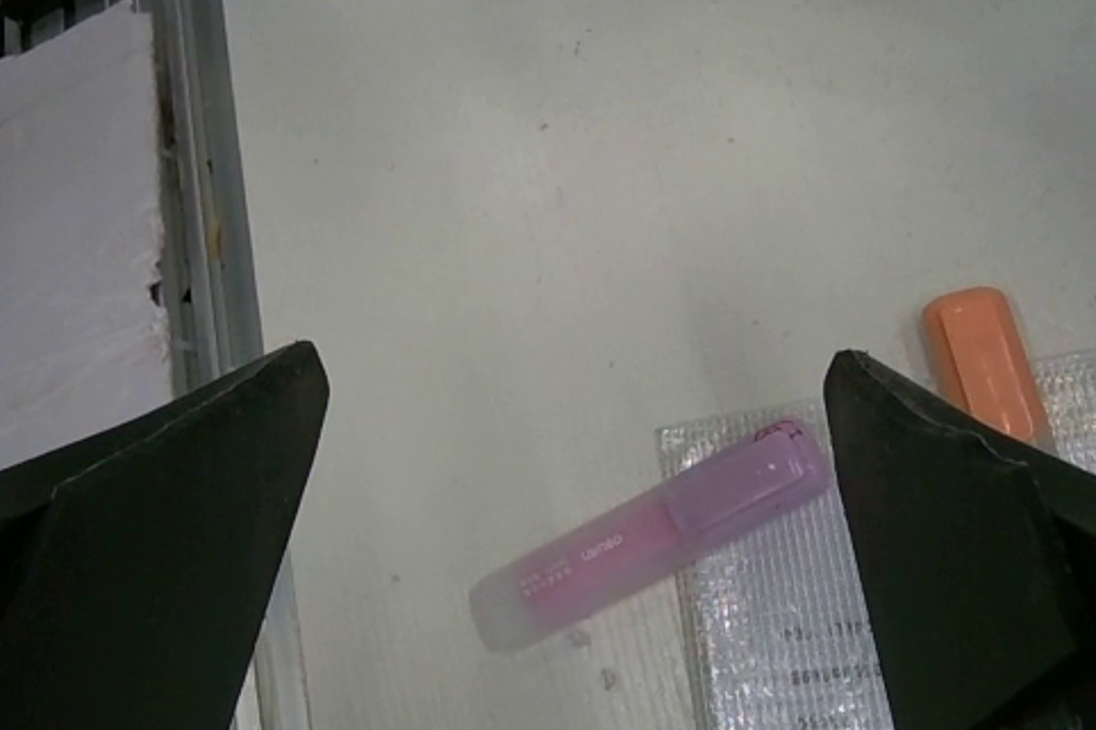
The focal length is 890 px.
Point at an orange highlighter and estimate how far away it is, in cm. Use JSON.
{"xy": [983, 358], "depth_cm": 23.8}
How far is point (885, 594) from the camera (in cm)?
12.0
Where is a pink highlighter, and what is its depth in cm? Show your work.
Position in the image: (656, 537)
Edges: (630, 501), (669, 576)
Size in pixels = sqrt((669 - 630)^2 + (576 - 501)^2) = 85 px
Actual size: about 2.4 cm
Distance = focal length * actual size / size in pixels = 890 * 2.4 / 85 = 25.1 cm
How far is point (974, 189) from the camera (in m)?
0.272
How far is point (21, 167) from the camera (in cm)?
42.9
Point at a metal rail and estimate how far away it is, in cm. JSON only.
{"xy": [189, 169], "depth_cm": 39.8}
